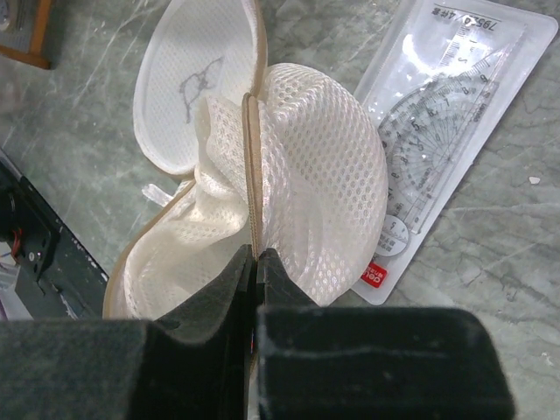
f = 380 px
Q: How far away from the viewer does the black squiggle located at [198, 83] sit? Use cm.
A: approximately 29.8 cm
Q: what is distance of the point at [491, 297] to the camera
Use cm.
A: approximately 19.9 cm
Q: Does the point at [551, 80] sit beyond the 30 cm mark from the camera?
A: no
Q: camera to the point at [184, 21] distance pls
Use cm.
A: approximately 31.0 cm
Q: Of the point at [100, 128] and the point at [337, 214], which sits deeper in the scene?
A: the point at [100, 128]
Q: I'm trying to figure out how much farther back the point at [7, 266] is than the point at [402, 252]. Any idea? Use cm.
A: approximately 25.8 cm
